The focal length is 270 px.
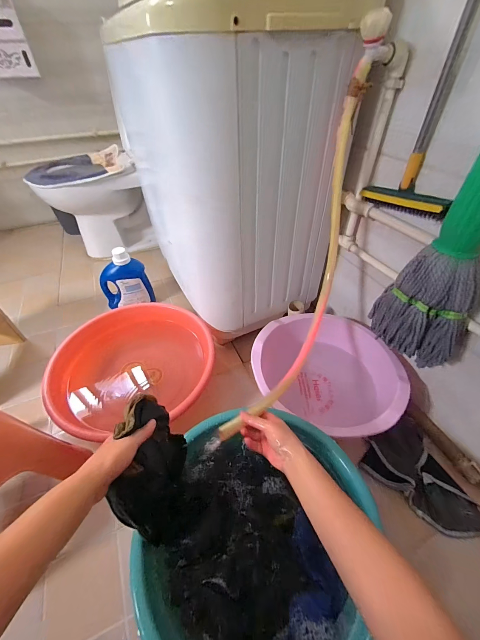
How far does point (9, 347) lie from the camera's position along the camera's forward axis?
98.2 cm

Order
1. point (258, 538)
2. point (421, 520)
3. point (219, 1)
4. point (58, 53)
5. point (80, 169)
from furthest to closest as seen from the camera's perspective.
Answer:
point (58, 53) → point (80, 169) → point (421, 520) → point (258, 538) → point (219, 1)

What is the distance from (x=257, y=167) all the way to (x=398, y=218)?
0.36 metres

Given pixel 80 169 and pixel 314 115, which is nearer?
pixel 314 115

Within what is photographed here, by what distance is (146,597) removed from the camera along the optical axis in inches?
16.52

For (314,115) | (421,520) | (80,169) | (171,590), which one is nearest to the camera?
(171,590)

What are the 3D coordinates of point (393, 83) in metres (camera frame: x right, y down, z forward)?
(0.310, -0.478, 0.543)

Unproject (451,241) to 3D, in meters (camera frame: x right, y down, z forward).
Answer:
(0.367, -0.136, 0.465)

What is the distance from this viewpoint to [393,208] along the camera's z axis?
650mm

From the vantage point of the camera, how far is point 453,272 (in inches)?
18.92

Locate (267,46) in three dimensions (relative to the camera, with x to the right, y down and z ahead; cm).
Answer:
(4.6, -45.0, 44.1)

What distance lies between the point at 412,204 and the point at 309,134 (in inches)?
10.66

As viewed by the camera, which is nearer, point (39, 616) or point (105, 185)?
point (39, 616)

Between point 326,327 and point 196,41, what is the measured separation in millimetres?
737

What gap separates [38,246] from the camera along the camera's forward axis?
158.1 centimetres

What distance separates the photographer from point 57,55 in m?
1.43

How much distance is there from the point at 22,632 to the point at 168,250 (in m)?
0.95

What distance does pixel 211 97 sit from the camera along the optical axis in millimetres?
491

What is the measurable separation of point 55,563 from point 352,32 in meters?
1.18

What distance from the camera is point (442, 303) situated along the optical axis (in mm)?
516

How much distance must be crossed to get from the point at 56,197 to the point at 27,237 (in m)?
0.67

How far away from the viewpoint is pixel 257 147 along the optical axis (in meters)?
0.54

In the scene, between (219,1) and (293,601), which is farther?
(293,601)
